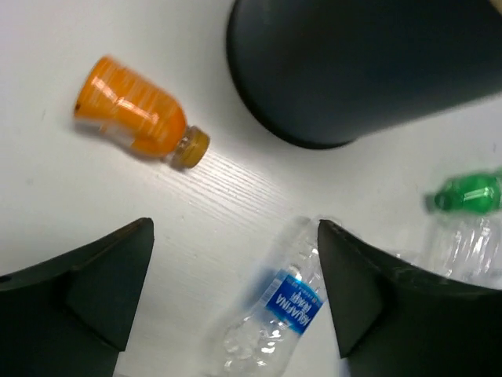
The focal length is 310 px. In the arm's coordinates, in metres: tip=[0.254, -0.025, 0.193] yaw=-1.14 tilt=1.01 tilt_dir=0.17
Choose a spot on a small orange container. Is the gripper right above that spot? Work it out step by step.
Small orange container: at (133, 110)
Going straight down, the gripper lands at: (173, 219)
Error right in the image: about -0.044 m
Error up in the image: about 0.092 m
Image right, in the arm's axes = (cos(yaw), sin(yaw)) = (cos(-1.14), sin(-1.14)) = (0.418, -0.909)
Image up, in the arm's axes = (-sin(yaw), cos(yaw)) = (0.909, 0.418)
Move = error right * image right + error up * image up = -0.044 * (0.418, -0.909) + 0.092 * (0.909, 0.418) = (0.065, 0.078) m
Target = tip + move = (0.254, -0.025) + (0.065, 0.078) = (0.319, 0.053) m
Distance to move = sqrt(0.065^2 + 0.078^2) = 0.102 m
Lined up (within 0.02 m)? 0.102 >= 0.02, so no
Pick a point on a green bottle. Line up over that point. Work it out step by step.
Green bottle: at (474, 192)
Going straight down, the gripper lands at: (173, 219)
Error right in the image: about 0.395 m
Error up in the image: about 0.036 m
Image right, in the arm's axes = (cos(yaw), sin(yaw)) = (cos(-1.14), sin(-1.14)) = (0.418, -0.909)
Image up, in the arm's axes = (-sin(yaw), cos(yaw)) = (0.909, 0.418)
Move = error right * image right + error up * image up = 0.395 * (0.418, -0.909) + 0.036 * (0.909, 0.418) = (0.198, -0.344) m
Target = tip + move = (0.254, -0.025) + (0.198, -0.344) = (0.452, -0.369) m
Distance to move = sqrt(0.198^2 + (-0.344)^2) = 0.397 m
Already lined up (within 0.02 m)? 0.397 >= 0.02, so no
